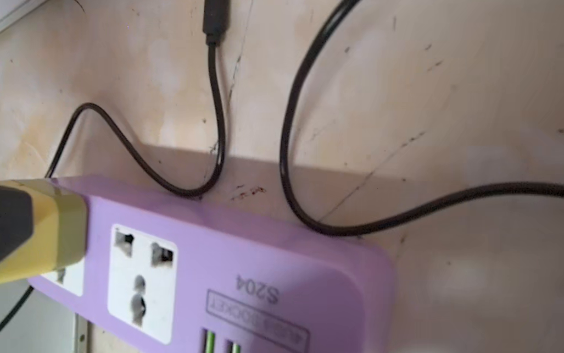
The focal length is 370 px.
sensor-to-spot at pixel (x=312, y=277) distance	99 mm
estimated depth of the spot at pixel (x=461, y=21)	110 mm
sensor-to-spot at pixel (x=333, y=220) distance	127 mm
